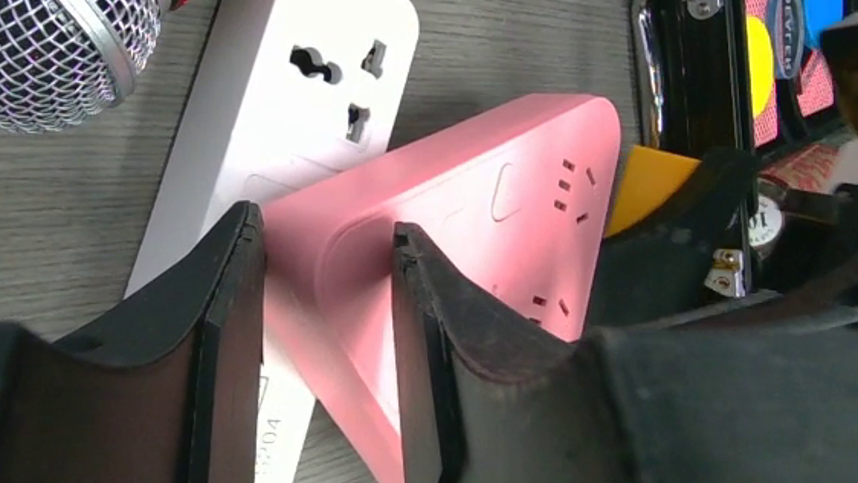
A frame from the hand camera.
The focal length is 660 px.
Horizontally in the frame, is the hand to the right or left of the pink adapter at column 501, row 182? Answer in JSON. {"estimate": "left"}
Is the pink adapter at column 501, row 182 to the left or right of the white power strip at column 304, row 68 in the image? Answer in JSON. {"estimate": "right"}
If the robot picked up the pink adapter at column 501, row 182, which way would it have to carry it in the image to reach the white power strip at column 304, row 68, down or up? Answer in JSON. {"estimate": "up"}
